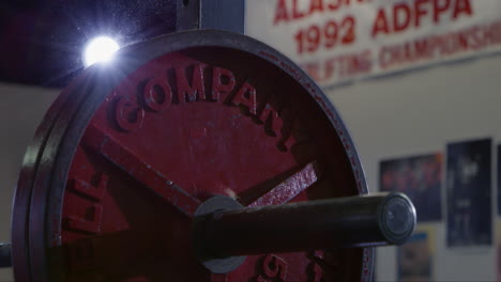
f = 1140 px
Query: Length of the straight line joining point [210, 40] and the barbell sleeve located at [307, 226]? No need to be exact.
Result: around 23 cm
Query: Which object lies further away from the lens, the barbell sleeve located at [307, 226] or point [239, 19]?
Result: point [239, 19]
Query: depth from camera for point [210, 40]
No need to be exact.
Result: around 121 cm
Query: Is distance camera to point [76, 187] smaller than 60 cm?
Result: no
